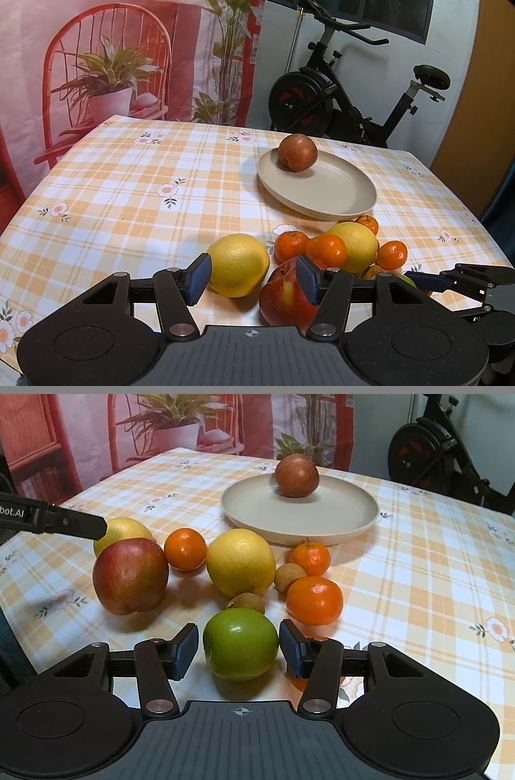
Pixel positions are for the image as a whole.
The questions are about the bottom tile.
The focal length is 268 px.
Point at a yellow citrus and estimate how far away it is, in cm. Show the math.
Position in the image: (240, 562)
Opposite edges: (206, 563), (275, 562)
Size in the image = sqrt((275 - 206)**2 + (563 - 562)**2) = 69 px
Physical size ~ 5.4 cm
Distance = focal length * physical size / size in the image = 268 * 5.4 / 69 = 21.0 cm
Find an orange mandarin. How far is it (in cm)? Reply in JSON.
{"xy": [314, 600], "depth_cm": 18.2}
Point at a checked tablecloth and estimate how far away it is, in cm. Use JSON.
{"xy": [429, 584], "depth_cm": 21.3}
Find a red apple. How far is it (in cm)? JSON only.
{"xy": [131, 575], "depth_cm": 18.8}
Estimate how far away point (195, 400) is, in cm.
67.3
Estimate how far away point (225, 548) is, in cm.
20.3
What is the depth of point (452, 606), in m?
0.19
